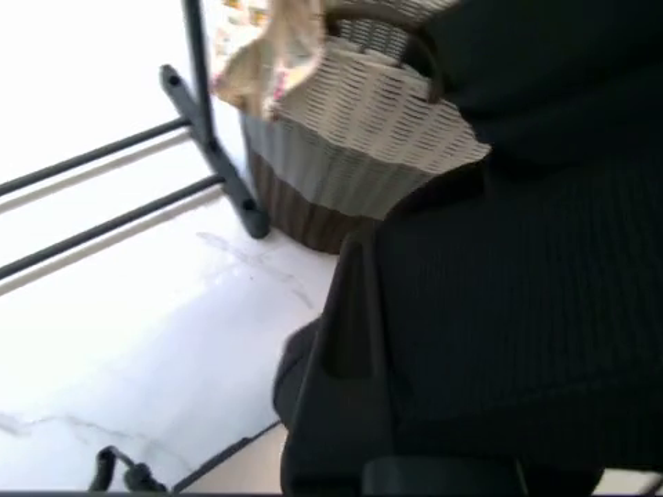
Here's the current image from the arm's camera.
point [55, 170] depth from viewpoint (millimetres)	798
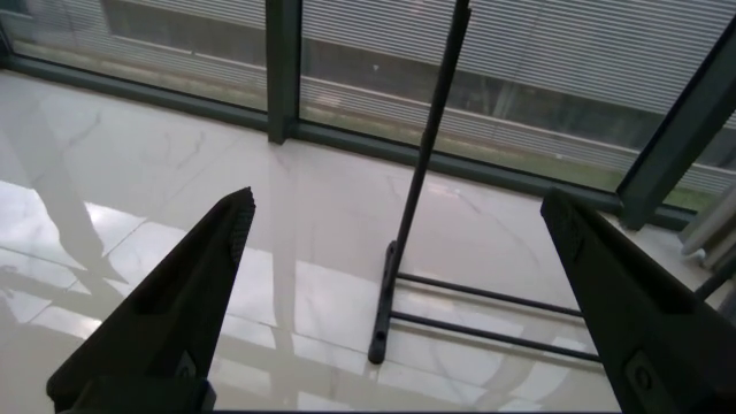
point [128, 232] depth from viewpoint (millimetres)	1075
